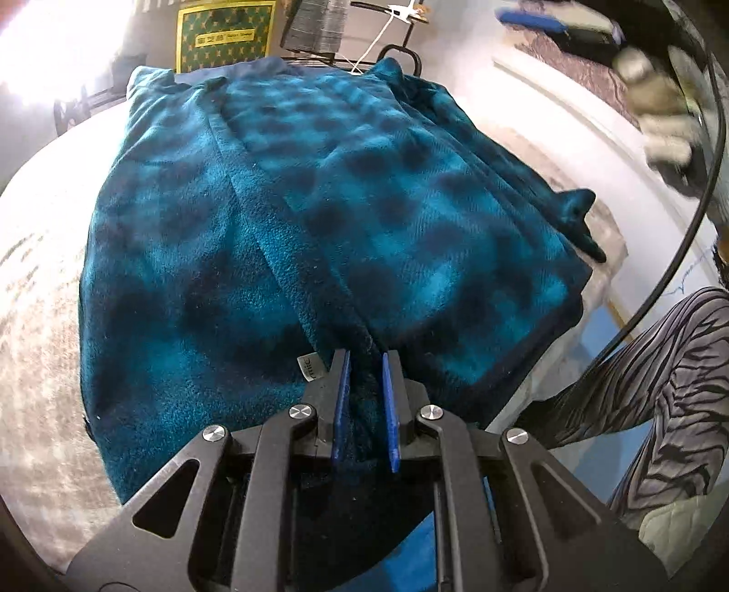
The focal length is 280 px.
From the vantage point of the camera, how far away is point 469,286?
15.5 cm

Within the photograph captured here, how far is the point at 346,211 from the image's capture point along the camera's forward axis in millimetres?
181

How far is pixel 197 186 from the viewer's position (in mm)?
151

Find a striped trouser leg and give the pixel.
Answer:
(638, 401)

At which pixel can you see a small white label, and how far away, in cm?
(310, 366), 11.3 cm

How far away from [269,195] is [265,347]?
0.085 meters

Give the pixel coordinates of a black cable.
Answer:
(694, 228)

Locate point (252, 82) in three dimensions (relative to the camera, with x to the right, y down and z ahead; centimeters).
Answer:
(-17.7, -32.1, 32.0)

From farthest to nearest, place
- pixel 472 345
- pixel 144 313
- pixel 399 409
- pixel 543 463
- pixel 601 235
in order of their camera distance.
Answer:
pixel 601 235 → pixel 472 345 → pixel 144 313 → pixel 399 409 → pixel 543 463

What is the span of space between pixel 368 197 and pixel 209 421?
170mm

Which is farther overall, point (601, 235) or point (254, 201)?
point (601, 235)

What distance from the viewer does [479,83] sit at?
107.0cm

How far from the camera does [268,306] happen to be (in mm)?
121

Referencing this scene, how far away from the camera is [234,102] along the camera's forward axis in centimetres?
25.8

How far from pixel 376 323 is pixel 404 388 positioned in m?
0.049

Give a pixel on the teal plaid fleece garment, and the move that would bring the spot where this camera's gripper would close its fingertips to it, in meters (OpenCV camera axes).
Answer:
(318, 218), offset (-0.030, -0.078, 0.041)

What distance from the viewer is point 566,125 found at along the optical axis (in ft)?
2.546

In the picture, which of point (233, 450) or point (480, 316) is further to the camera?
point (480, 316)

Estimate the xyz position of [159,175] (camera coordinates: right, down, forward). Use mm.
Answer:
(-153, -83, 152)

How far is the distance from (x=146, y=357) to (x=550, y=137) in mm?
1362

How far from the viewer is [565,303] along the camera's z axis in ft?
0.554

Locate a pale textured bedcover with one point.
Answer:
(41, 328)
